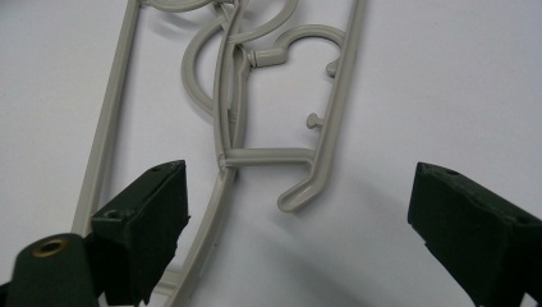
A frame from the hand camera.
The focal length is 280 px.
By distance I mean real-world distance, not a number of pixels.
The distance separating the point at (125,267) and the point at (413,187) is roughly 89 mm.
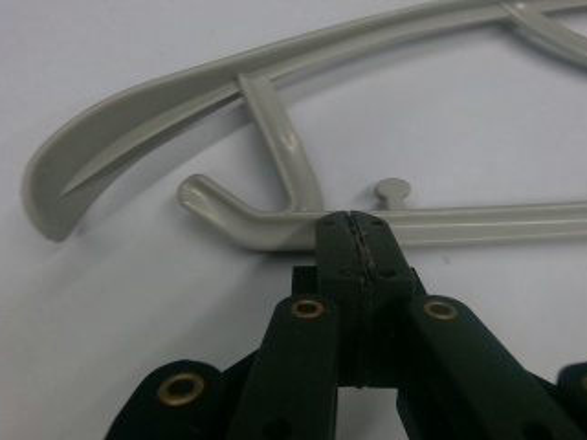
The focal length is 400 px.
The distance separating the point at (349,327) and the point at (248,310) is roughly 52 mm.
